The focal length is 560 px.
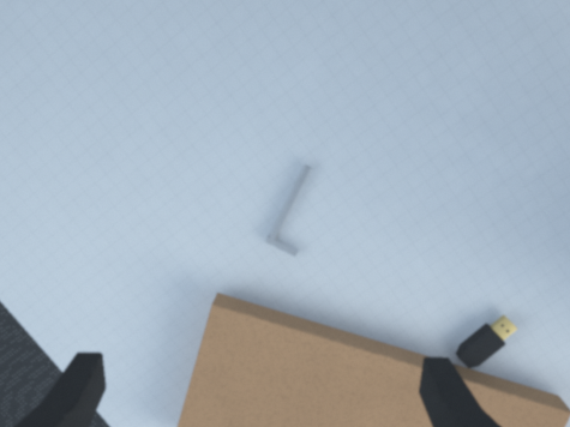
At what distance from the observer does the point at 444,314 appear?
0.373 metres

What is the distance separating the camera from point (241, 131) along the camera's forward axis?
35.5cm

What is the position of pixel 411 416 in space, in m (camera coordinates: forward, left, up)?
(0.365, -0.083, -0.135)

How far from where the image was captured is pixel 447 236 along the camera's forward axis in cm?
36.2

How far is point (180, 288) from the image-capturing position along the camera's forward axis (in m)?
0.379

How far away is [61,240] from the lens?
0.376 metres

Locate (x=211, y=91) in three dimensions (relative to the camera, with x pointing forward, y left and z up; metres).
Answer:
(0.351, 0.046, 0.076)

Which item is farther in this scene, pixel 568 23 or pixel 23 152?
pixel 23 152

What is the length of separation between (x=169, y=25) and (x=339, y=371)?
0.242 metres

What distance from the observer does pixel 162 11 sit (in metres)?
0.343

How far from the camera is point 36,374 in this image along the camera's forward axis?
1.436 m

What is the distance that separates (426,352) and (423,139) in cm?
14.4

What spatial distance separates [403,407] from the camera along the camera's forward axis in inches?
14.32

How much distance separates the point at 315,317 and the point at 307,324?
0.034ft

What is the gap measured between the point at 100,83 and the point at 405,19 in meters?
0.191
